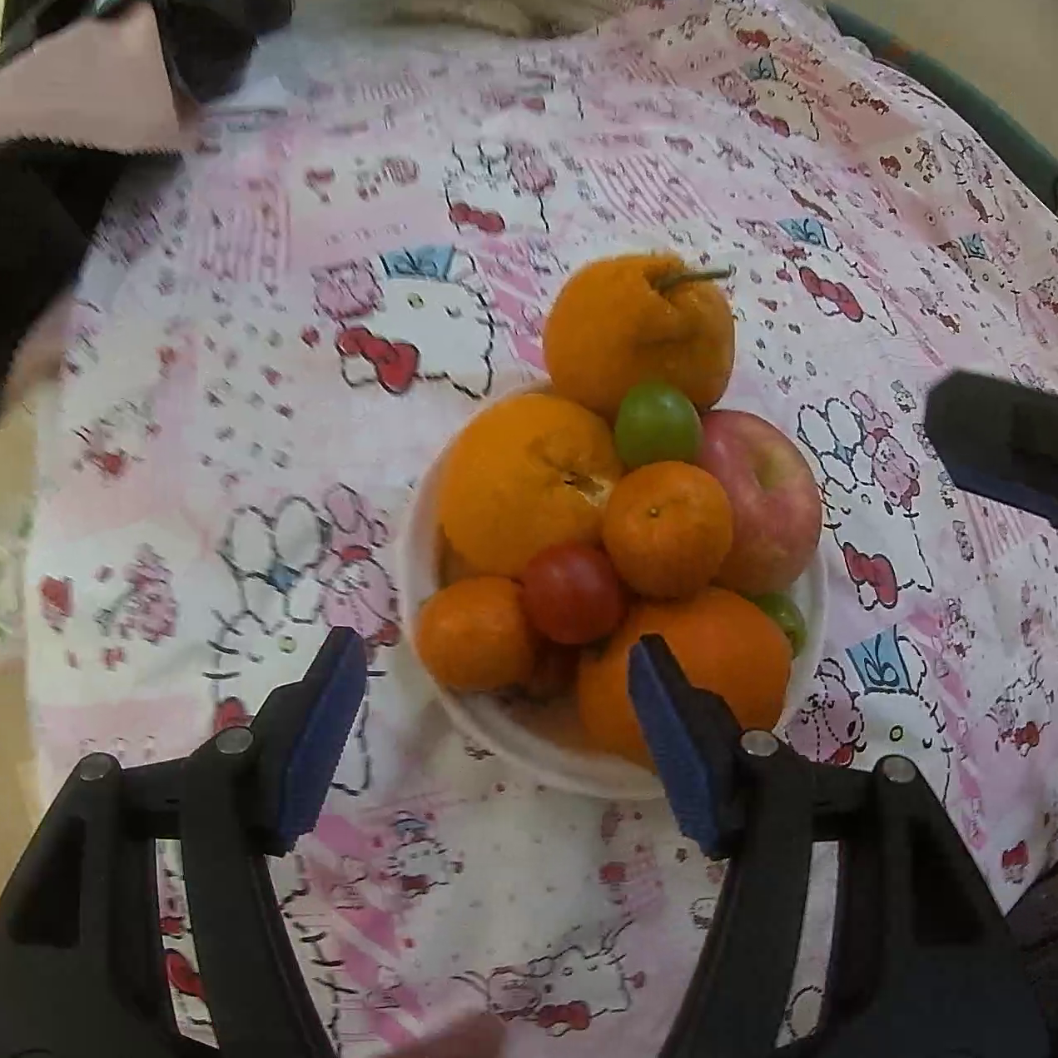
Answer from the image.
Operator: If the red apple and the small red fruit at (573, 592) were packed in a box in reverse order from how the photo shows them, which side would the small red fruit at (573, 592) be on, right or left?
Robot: Right.
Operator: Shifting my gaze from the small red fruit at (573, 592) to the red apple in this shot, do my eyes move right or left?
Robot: Right.
